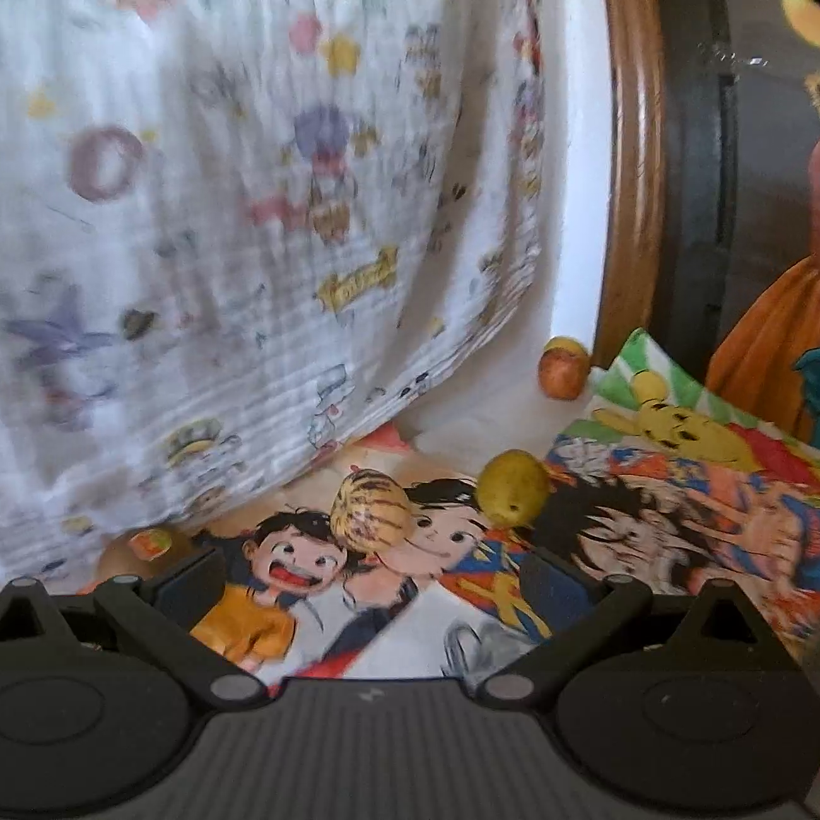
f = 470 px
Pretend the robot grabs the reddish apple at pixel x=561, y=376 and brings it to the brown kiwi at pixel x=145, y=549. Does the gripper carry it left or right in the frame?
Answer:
Left.
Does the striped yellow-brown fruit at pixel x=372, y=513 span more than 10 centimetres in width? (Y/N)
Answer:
N.
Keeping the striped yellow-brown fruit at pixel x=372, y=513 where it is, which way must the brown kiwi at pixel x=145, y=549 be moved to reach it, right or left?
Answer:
Right.
